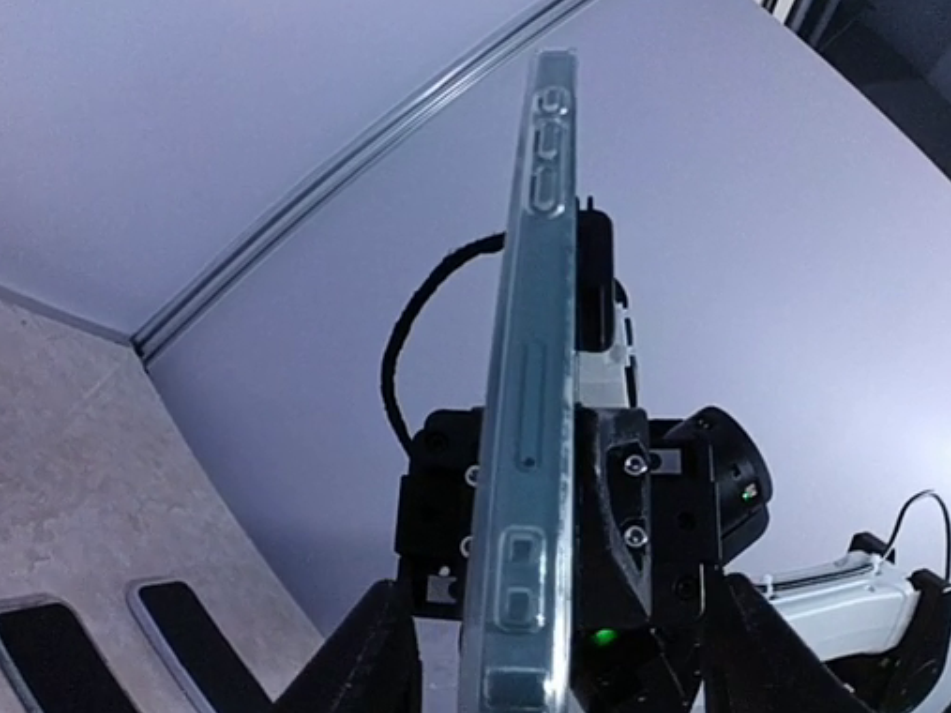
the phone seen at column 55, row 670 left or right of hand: Left
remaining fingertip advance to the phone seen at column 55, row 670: 6.4 cm
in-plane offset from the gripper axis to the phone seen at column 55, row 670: Left 27.0 cm and down 21.0 cm
